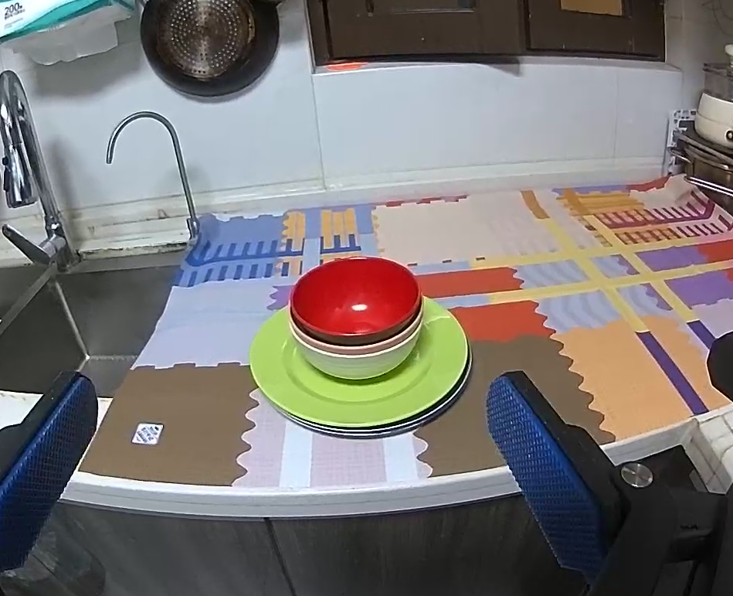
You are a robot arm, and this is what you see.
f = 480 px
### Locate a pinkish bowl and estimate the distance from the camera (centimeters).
column 410, row 328, 40.5 cm

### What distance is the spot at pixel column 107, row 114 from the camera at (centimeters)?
Around 67.4 cm.

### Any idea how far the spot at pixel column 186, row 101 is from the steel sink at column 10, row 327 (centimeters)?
Close to 46.5 cm.

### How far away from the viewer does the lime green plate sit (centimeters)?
I'd estimate 43.1 cm.

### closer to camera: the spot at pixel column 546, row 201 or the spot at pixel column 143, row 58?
Should be the spot at pixel column 143, row 58.

